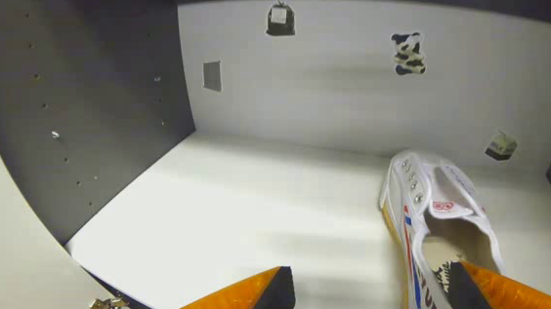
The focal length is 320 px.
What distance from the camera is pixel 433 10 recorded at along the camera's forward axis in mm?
241

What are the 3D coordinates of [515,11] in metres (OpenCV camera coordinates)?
(0.218, -0.158, 0.200)

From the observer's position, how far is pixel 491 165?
304 mm

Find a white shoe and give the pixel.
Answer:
[439, 234]

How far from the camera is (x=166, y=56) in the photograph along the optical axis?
37.6cm

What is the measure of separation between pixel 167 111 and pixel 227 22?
0.152 m

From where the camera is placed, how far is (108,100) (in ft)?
0.996

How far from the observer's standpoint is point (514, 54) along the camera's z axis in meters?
0.225

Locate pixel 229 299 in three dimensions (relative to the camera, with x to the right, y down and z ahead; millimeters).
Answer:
(-24, 70, 121)

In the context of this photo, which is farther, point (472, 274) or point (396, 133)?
point (396, 133)

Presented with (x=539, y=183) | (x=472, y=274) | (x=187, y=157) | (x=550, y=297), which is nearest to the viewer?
(x=550, y=297)

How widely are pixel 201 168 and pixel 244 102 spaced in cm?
11.0

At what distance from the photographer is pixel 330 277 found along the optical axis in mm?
224

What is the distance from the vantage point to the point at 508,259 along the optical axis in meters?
0.196

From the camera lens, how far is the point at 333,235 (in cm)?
26.3

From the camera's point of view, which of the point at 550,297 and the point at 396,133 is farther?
the point at 396,133

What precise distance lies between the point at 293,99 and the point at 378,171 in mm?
139

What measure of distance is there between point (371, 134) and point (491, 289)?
276mm
